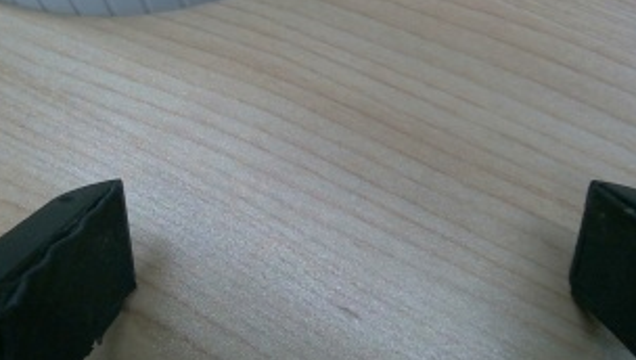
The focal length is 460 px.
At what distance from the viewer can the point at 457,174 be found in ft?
0.351

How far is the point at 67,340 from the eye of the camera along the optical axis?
6.7 centimetres

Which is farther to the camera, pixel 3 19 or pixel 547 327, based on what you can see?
pixel 3 19

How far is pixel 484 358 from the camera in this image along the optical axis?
90 millimetres

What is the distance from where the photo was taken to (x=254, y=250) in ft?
0.324

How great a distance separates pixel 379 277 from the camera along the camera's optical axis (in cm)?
9.7

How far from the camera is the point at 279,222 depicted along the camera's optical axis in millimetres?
101

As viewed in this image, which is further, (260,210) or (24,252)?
(260,210)

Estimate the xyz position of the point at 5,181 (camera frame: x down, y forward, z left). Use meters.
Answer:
(0.000, 0.105, 0.074)

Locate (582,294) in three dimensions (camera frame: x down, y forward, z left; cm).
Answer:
(2.3, 9.2, -5.3)

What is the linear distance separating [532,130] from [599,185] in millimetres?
39

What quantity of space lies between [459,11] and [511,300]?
81 millimetres

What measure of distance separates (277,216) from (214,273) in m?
0.018

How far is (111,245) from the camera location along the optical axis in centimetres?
7.7

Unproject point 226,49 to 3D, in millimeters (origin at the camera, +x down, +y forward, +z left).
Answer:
(-36, 122, 25)

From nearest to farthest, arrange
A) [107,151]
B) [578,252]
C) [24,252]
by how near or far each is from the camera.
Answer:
[24,252] → [578,252] → [107,151]

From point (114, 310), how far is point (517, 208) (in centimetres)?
8.6

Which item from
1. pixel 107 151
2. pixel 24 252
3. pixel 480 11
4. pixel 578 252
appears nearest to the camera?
pixel 24 252

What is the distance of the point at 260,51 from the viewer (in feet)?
0.401

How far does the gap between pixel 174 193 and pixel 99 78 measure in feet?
0.135

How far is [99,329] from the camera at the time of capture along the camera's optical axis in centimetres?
7.5

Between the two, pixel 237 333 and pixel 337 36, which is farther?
pixel 337 36

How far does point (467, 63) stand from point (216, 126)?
2.68 inches
